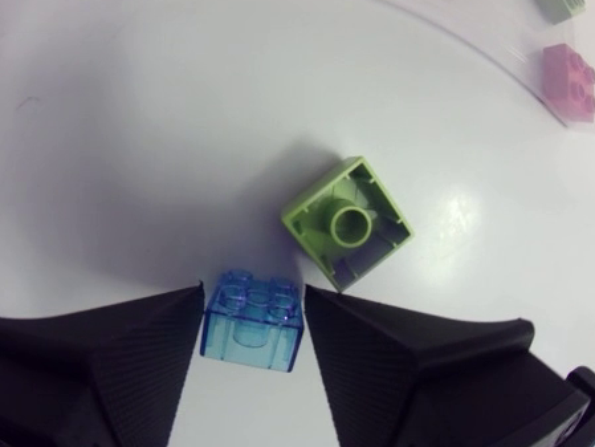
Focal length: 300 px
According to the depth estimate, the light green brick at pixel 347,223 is 0.099 m from the camera.
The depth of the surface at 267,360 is 0.109 m.
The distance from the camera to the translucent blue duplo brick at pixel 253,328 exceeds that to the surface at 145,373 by 0.039 m.
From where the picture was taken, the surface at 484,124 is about 0.111 m away.
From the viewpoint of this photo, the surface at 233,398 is 0.131 m away.
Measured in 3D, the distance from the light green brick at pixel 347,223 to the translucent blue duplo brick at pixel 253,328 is 0.051 m.
